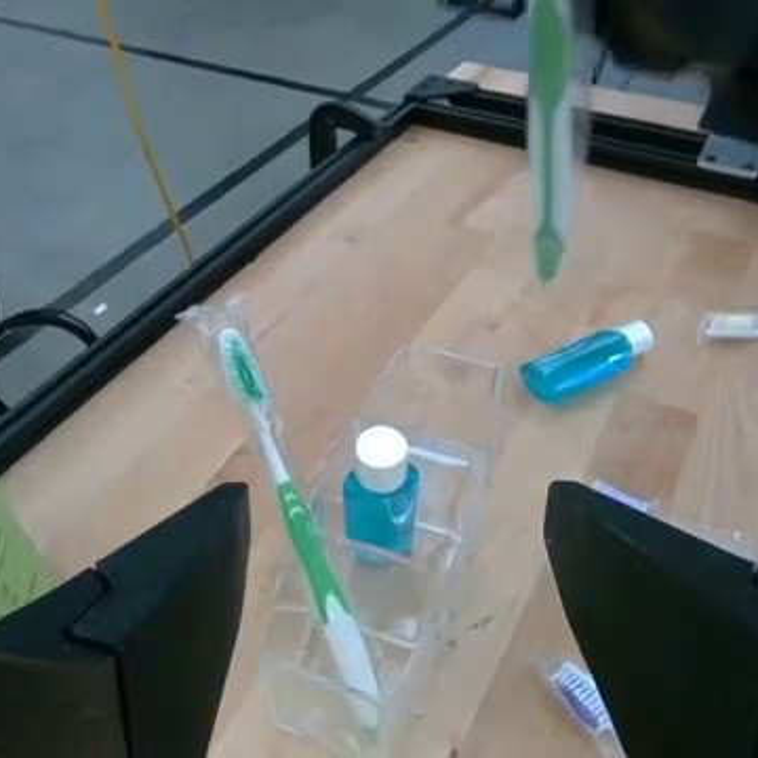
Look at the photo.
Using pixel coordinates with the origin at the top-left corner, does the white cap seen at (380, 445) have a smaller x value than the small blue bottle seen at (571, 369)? Yes.
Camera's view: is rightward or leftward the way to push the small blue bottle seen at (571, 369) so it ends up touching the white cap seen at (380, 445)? Leftward.
